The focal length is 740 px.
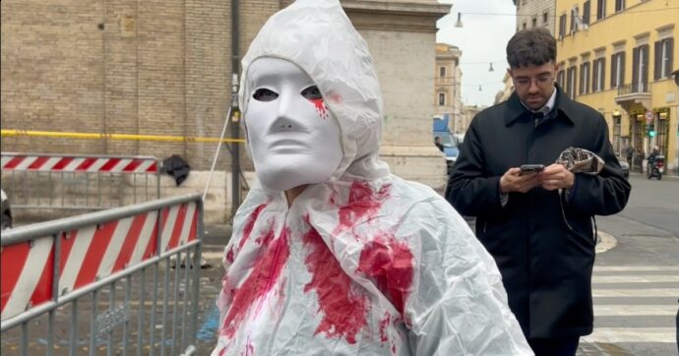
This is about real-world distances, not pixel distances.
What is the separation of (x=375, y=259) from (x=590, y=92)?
46.4m

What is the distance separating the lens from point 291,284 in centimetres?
176

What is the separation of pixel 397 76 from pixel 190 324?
8.28 m

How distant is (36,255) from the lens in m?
2.90

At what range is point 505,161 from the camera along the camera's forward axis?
119 inches

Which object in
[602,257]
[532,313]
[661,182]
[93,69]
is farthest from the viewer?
[661,182]

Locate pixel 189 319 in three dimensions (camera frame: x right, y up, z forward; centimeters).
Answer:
(-103, -97, 508)

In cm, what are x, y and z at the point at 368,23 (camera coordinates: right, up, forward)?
(49, 262, 1254)

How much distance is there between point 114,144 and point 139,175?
0.75m

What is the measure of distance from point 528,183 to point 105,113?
10.8 meters

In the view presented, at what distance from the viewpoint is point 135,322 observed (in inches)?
198

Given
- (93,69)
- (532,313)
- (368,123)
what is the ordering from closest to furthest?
(368,123), (532,313), (93,69)

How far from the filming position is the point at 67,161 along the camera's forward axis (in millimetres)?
11328

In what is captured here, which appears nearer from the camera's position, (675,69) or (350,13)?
(350,13)

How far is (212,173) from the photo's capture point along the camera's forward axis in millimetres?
12312

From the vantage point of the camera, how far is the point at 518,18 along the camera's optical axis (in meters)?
62.1

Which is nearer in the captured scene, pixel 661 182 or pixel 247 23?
pixel 247 23

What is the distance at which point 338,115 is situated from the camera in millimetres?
1757

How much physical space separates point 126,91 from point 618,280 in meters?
8.29

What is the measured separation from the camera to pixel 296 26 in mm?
1800

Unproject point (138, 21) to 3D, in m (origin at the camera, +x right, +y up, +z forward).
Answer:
(-3.36, 2.62, 12.41)

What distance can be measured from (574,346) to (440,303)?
5.14 feet

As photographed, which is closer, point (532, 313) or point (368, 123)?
point (368, 123)
